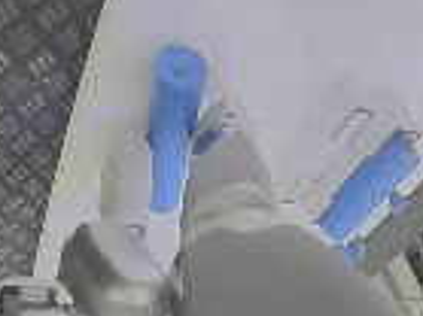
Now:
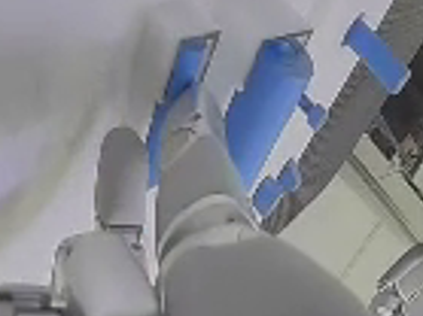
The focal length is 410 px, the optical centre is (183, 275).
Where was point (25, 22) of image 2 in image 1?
[291, 53]
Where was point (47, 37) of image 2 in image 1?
[293, 68]
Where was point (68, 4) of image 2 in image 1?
[311, 55]
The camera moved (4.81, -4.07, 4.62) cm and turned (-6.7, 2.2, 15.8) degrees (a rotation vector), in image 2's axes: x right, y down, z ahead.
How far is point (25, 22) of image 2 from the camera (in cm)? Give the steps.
Match in image 1: (291, 53)
Lens distortion: too large to triangulate
Depth by eye ≈ 8.2 cm
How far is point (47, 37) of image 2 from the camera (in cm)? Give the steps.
Match in image 1: (293, 68)
Lens distortion: too large to triangulate
Depth by eye ≈ 8.9 cm
